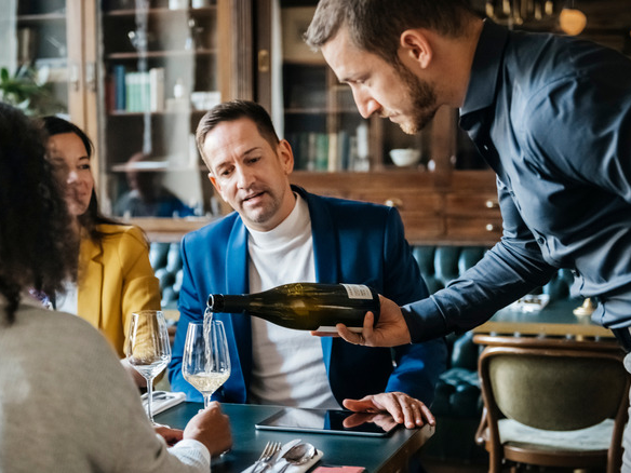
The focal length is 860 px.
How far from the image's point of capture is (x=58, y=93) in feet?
15.6

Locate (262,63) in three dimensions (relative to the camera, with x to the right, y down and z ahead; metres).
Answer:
(-0.28, -0.89, 4.41)

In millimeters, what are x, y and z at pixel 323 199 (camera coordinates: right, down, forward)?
(19, -90, 2078)

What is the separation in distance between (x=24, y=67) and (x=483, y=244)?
2.72 metres

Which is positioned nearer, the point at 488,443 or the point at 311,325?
the point at 311,325

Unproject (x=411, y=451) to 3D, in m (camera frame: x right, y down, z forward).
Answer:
(0.15, 0.35, 1.38)

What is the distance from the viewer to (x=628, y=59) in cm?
127

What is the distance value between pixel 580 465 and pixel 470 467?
1.04 metres

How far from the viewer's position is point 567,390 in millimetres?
2443

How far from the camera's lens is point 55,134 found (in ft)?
7.05

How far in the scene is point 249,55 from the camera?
4.39 meters

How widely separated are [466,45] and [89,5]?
11.9 ft

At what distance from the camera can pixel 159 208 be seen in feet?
15.3

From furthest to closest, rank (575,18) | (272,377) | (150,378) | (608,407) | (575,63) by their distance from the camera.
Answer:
(575,18), (608,407), (272,377), (150,378), (575,63)

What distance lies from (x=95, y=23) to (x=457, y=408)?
9.13ft

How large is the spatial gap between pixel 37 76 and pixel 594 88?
4.14 meters

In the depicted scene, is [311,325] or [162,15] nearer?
[311,325]

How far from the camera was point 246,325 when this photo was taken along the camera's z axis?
74.9 inches

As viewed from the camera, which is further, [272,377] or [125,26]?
[125,26]

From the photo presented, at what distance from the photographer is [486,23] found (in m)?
1.38

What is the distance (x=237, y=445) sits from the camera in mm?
1337

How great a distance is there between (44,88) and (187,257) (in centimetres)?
308

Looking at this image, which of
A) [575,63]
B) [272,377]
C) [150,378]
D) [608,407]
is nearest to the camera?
[575,63]
